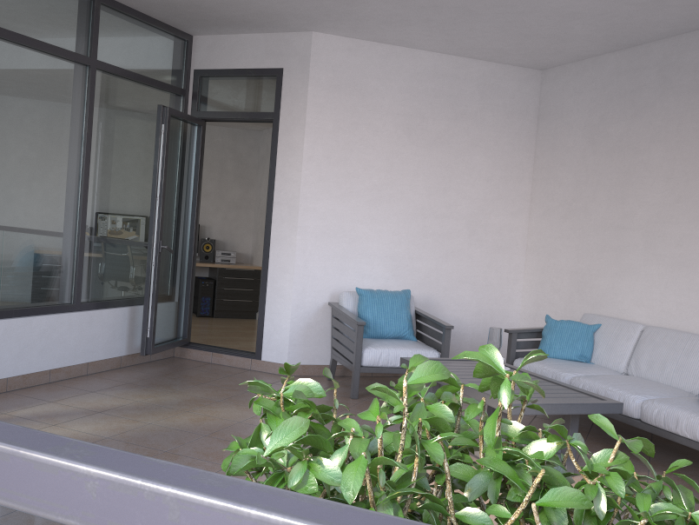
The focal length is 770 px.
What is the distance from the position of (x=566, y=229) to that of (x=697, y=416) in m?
2.64

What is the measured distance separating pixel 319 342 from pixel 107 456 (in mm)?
6042

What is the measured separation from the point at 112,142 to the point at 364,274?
2.37 meters

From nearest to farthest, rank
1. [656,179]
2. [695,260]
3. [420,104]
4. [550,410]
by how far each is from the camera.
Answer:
[550,410]
[695,260]
[656,179]
[420,104]

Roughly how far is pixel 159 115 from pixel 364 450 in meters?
5.58

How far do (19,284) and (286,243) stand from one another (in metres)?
2.18

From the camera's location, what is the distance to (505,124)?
7173mm

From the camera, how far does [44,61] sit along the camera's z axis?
17.3 ft

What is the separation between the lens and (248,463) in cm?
81

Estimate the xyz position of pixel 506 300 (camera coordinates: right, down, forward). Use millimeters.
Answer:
(1474, 354, 7318)

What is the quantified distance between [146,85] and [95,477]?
243 inches

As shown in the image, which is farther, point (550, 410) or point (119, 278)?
point (119, 278)

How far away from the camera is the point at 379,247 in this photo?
677cm

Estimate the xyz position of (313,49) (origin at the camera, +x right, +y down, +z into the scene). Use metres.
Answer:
(-0.30, -1.77, 6.41)

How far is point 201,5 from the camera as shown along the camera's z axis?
5832 millimetres

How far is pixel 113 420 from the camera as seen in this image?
15.4 feet

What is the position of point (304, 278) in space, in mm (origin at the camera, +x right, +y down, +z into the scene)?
(-385, 136, 6522)

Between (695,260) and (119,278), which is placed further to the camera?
(119,278)

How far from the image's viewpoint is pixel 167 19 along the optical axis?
6320mm

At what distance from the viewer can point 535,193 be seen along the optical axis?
7.27m

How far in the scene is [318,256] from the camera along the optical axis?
656 cm

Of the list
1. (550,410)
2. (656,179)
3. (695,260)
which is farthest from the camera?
(656,179)

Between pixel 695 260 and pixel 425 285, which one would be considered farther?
pixel 425 285
